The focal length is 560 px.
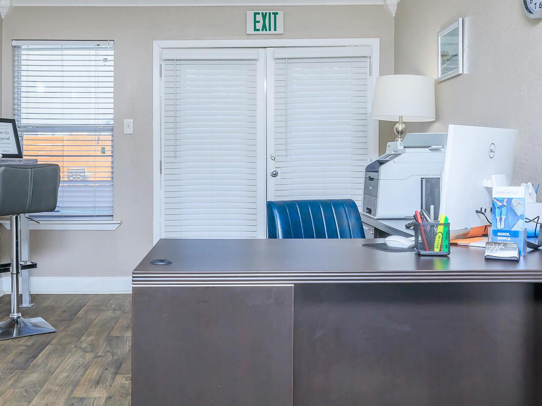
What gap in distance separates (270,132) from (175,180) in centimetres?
89

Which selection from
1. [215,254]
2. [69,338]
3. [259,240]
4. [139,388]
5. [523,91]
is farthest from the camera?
[69,338]

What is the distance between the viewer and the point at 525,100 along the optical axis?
2587 millimetres

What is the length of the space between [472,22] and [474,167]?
150cm

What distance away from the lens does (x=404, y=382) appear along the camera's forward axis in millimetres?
1654

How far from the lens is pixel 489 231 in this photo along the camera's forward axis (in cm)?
192

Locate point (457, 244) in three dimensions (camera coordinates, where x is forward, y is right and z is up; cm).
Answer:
(203, 67, -15)

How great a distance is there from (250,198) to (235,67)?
1093 mm

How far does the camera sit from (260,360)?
1.47 metres

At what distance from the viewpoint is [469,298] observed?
1.67 meters

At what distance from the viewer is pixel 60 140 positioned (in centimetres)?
455

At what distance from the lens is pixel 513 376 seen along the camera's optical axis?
1.68 meters

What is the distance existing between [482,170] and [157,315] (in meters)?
1.26

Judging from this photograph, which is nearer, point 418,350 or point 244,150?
point 418,350

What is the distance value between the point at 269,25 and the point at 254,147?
101 cm

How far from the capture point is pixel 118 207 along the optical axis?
4.57m

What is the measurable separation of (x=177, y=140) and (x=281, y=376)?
3.35m

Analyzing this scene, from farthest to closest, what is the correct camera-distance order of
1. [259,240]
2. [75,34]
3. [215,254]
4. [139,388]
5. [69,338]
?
[75,34]
[69,338]
[259,240]
[215,254]
[139,388]

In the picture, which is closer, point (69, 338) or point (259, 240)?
point (259, 240)

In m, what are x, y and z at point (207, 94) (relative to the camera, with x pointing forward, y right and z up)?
(4.58, -0.53, 0.90)

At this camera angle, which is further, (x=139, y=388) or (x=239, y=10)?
(x=239, y=10)

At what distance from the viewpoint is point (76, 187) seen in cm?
457

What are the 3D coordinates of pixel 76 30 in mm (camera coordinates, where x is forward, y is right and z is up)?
(4495, -1596, 1420)
